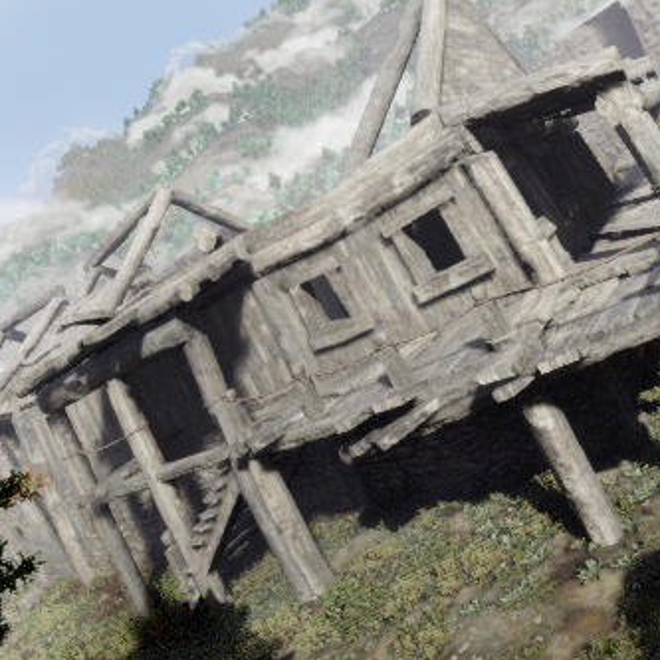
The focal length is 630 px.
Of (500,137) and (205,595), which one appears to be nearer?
(500,137)

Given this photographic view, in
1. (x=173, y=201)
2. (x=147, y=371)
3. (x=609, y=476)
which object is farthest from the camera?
(x=173, y=201)

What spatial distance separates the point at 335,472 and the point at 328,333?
2746 millimetres

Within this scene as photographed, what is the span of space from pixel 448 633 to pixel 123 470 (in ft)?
25.5

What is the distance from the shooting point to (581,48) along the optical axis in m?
32.3

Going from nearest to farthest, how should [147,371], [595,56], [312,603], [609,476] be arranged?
1. [595,56]
2. [609,476]
3. [312,603]
4. [147,371]

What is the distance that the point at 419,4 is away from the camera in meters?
12.8

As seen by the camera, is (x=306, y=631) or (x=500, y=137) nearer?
(x=306, y=631)

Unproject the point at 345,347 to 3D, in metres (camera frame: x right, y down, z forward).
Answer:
(0.28, 0.32, 11.40)

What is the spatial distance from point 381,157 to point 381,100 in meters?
3.48

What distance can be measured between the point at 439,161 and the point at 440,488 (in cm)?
558

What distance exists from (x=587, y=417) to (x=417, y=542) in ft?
10.8

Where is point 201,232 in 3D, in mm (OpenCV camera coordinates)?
(-2330, -1756, 11466)

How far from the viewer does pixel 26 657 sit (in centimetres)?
1505

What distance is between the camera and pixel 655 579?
6.56m

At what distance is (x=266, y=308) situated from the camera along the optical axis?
469 inches

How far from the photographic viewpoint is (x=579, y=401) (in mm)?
9498

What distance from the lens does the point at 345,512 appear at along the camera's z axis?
12.3 m

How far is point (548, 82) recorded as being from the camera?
8.27 metres

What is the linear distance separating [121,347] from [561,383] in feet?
23.9

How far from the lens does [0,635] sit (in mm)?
4198

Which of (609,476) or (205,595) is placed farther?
(205,595)

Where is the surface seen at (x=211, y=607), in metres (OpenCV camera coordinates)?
(-2.18, 5.08, 11.63)
